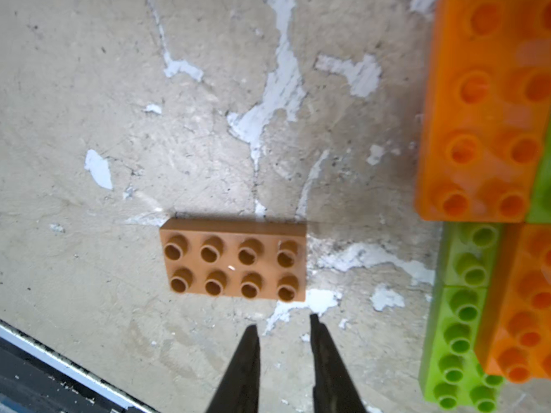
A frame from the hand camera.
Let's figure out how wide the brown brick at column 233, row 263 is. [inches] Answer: 1.3
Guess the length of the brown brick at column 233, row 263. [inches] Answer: 2.4
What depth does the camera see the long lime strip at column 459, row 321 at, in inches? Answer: 4.4
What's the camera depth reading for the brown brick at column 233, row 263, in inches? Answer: 4.8
